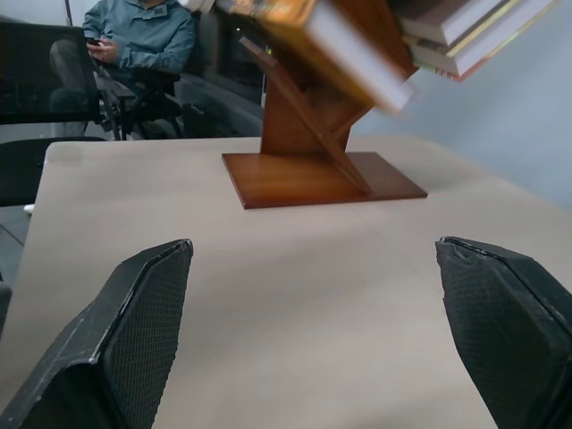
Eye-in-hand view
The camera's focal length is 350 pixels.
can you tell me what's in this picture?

a robot gripper's two dark fingers reach over a pale table with a wooden stand and some books on it, while someone sits in a chair in the background.

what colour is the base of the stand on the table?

it's a reddish brown.

Is the spot at pixel (164, 297) nearer the camera than the stacked books at pixel (465, 37), or is it the reverse? Return JSON.

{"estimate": "spot at pixel (164, 297)"}

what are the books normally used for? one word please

reading

